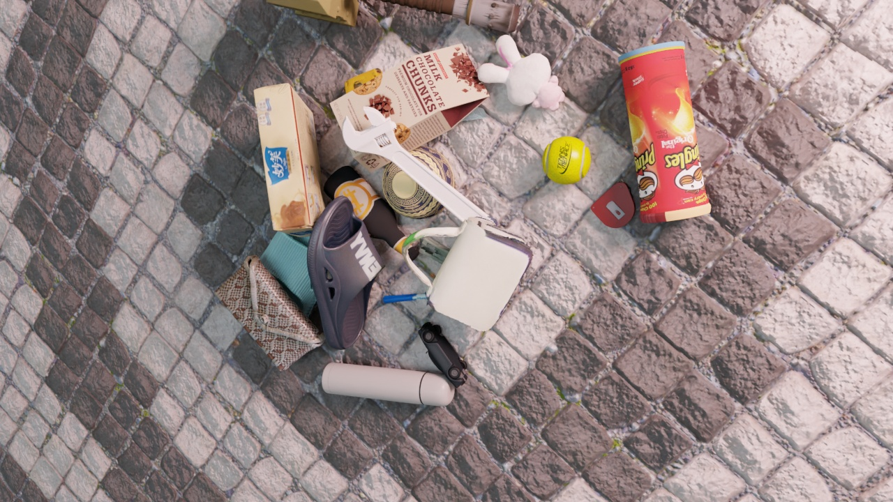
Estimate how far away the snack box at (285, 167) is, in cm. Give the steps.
Opposite edges: (280, 83), (300, 232)
True span across the view ≈ 22.7 cm
Apparent span = √((300 - 280)² + (232 - 83)²) = 150 px
Focal length ≈ 640 px
Depth = focal length × true span / apparent span = 640 × 22.7 / 150 = 96.9 cm
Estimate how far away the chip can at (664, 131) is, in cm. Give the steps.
Opposite edges: (647, 46), (677, 220)
True span across the view ≈ 22.4 cm
Apparent span = √((677 - 647)² + (220 - 46)²) = 177 px
Depth = focal length × true span / apparent span = 640 × 22.4 / 177 = 81.0 cm
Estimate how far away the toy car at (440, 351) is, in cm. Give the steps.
Opposite edges: (422, 325), (464, 384)
True span across the view ≈ 11.4 cm
Apparent span = √((464 - 422)² + (384 - 325)²) = 72 px
Depth = focal length × true span / apparent span = 640 × 11.4 / 72 = 101.3 cm
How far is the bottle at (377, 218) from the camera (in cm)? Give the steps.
Opposite edges: (332, 174), (416, 258)
True span across the view ≈ 18.7 cm
Apparent span = √((416 - 332)² + (258 - 174)²) = 119 px
Depth = focal length × true span / apparent span = 640 × 18.7 / 119 = 100.6 cm
